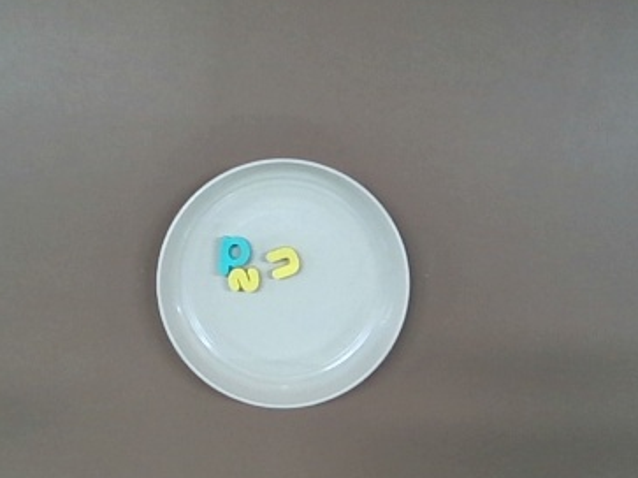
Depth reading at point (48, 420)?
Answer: 557mm
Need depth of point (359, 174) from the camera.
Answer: 550mm
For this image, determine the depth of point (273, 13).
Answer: 535mm
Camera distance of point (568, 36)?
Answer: 548mm
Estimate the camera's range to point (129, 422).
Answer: 561mm
